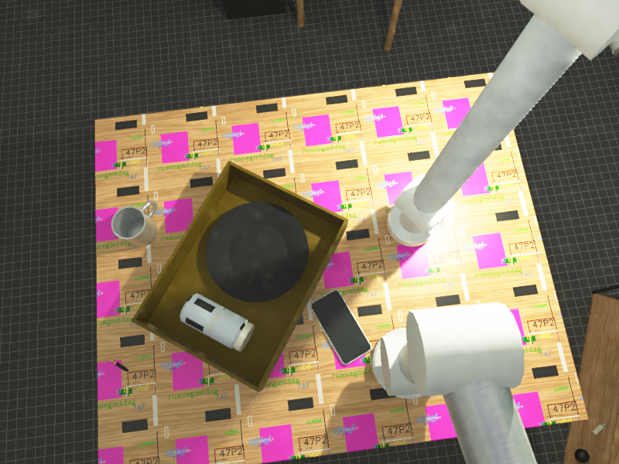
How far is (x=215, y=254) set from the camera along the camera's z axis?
1068 mm

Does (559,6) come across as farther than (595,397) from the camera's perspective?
No

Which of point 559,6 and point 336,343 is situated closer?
point 559,6

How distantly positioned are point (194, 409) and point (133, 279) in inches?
12.49

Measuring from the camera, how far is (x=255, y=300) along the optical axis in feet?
3.395

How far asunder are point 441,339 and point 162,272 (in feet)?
2.085

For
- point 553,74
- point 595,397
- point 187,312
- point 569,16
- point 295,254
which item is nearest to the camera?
point 569,16

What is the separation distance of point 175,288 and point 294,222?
0.305 m

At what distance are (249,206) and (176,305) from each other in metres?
0.274

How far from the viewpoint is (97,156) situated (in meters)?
1.151

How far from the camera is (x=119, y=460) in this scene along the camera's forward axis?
977mm

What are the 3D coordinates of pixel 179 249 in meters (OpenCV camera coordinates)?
(-0.279, 0.037, 1.017)

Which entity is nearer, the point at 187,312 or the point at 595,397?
the point at 187,312

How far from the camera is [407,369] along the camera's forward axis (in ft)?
2.578

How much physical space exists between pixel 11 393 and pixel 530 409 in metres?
1.644

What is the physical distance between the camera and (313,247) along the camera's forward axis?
1083 mm

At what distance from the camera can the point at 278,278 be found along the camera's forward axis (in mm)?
1059

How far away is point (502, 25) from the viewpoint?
200.0 centimetres

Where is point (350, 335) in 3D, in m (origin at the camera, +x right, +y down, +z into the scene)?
(0.090, 0.224, 1.027)

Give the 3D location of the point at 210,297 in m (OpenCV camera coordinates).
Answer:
(-0.221, 0.146, 1.057)

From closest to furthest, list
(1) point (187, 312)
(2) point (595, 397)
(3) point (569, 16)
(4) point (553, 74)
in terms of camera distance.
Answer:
(3) point (569, 16) → (4) point (553, 74) → (1) point (187, 312) → (2) point (595, 397)

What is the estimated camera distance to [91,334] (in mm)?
1694

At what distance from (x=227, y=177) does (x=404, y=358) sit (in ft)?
1.850
